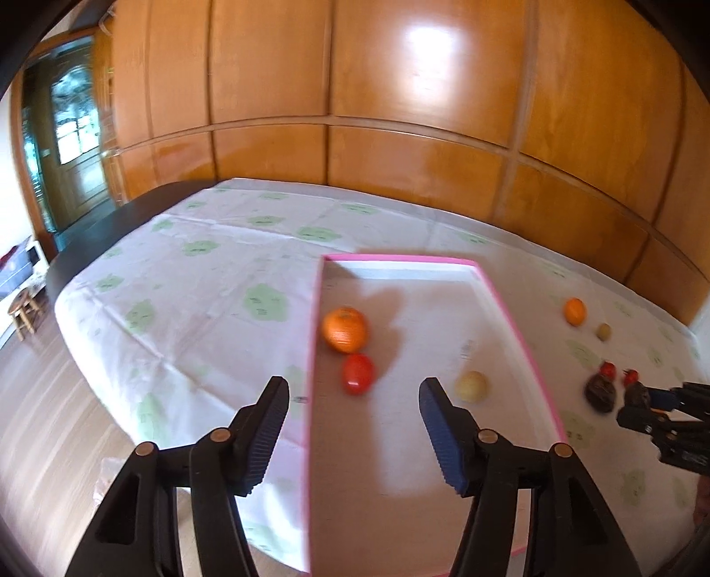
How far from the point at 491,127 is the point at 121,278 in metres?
0.689

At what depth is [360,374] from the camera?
0.651 ft

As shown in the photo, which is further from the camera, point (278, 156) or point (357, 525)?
point (278, 156)

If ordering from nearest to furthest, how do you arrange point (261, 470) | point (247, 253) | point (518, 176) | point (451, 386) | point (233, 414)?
point (261, 470) < point (233, 414) < point (451, 386) < point (247, 253) < point (518, 176)

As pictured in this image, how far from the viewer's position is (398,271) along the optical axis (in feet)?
1.034

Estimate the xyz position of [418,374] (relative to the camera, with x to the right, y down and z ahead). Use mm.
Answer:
(56, 55, 224)

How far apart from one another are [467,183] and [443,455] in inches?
20.92

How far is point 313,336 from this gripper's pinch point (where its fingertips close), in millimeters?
86

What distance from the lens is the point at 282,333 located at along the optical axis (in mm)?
255

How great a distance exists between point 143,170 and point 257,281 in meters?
1.057

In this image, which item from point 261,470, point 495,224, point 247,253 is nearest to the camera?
point 261,470

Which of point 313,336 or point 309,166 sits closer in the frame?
point 313,336

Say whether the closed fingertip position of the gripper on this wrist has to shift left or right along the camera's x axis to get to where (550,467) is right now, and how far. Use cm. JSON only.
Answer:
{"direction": "right", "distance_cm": 5.9}

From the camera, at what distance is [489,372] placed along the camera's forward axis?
0.226m

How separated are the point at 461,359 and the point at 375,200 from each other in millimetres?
382

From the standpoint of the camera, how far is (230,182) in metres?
0.611

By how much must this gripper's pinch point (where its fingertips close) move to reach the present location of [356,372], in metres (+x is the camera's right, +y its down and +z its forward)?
(0.003, 0.012, 0.068)

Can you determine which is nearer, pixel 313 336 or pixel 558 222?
pixel 313 336

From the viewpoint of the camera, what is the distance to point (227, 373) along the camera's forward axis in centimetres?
21.4

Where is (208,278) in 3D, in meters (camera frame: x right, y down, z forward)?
(-0.185, -0.040, 0.314)

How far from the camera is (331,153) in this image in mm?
535

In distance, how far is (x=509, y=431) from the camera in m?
0.182

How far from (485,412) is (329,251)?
27.0cm

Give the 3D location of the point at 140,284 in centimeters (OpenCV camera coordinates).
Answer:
(-30.2, -3.5, 30.0)

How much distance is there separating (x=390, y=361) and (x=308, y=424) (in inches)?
3.88

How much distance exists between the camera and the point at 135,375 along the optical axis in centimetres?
20.0

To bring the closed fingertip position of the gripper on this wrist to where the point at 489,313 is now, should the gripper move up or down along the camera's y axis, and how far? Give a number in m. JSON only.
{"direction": "up", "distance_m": 0.031}
